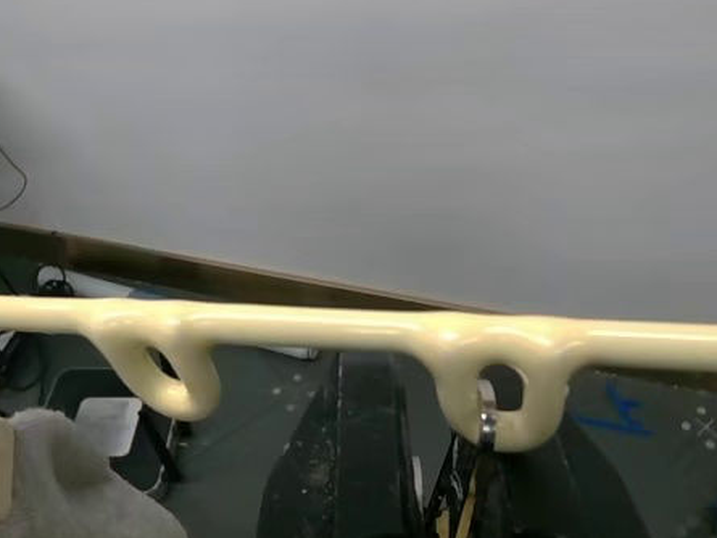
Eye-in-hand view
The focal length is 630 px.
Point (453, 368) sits 0.07 m from the camera.
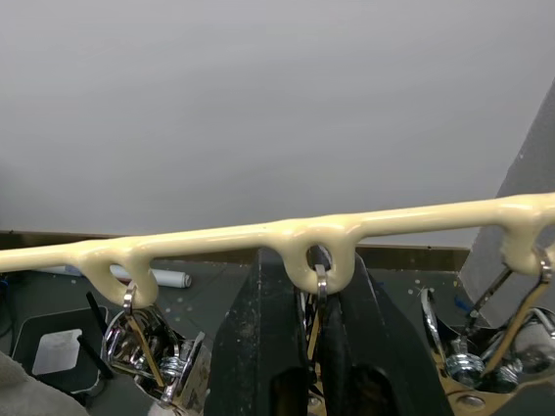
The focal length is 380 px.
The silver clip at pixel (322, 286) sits 0.07 m from the camera.
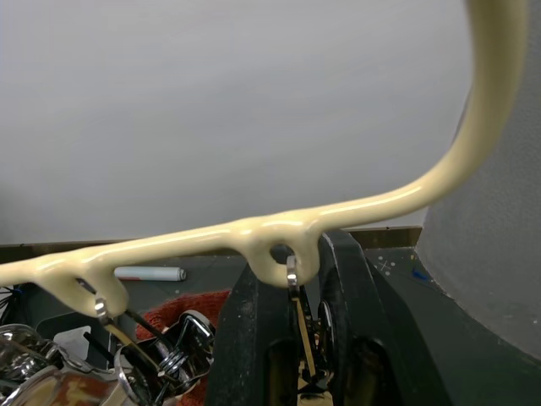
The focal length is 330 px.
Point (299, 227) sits 0.07 m from the camera.
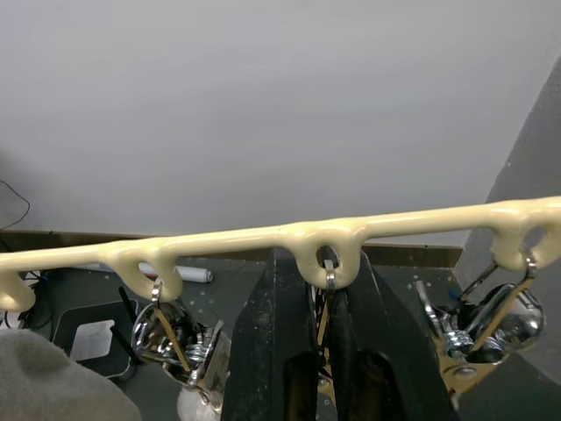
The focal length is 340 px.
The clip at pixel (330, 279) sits 0.07 m from the camera.
